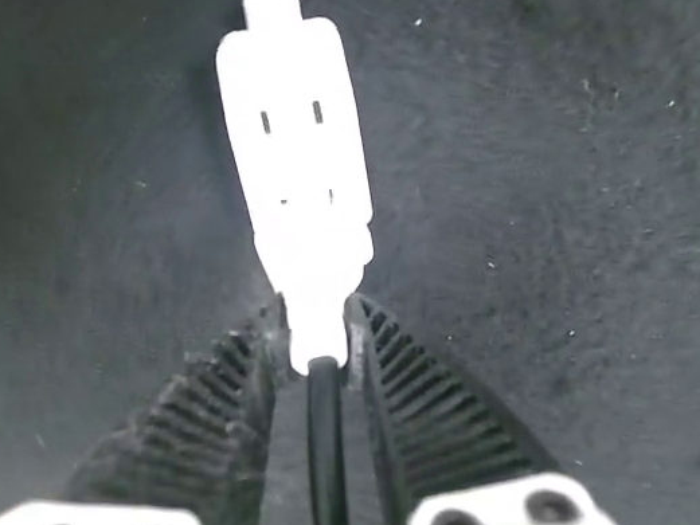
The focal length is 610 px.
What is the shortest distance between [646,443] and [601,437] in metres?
0.017

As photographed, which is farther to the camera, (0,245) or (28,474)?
(28,474)

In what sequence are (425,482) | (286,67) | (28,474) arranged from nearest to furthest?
(425,482)
(286,67)
(28,474)

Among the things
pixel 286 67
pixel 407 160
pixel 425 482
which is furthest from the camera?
pixel 407 160

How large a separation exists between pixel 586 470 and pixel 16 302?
0.195m

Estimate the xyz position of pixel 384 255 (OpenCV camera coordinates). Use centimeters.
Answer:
(1.0, -0.2, 17.6)

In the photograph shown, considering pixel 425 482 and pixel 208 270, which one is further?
pixel 208 270

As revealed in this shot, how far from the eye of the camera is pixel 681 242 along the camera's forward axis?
0.568ft

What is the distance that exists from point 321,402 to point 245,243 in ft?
0.224

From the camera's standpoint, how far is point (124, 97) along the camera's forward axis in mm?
154

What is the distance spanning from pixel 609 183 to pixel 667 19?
4.3cm

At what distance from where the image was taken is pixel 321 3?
0.467ft

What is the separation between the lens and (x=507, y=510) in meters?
0.077

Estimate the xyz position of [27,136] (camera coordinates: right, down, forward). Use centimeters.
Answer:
(-8.4, -3.3, 15.9)

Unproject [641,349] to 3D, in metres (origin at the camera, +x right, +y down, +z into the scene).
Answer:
(0.091, 0.027, 0.192)

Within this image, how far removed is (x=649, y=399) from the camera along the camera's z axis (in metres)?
0.202

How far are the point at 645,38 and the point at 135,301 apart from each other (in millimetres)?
156

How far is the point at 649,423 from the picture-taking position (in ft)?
0.680

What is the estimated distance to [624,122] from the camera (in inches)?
6.13

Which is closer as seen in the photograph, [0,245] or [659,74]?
[659,74]

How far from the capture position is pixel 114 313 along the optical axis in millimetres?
186

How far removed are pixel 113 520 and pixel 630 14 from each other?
147mm

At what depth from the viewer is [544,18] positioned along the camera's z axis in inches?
5.64
